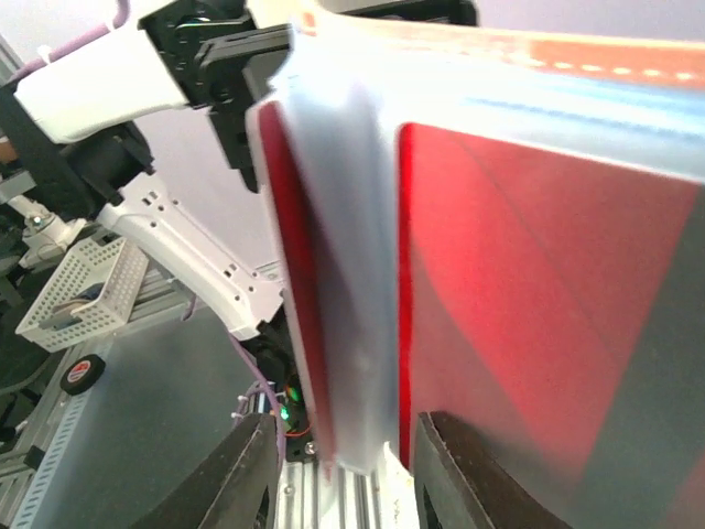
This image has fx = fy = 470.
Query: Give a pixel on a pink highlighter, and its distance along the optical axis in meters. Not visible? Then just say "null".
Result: null
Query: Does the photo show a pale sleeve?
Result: yes
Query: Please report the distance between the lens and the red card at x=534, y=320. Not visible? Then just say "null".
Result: 0.080 m
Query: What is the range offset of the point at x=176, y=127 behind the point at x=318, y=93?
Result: 0.618 m
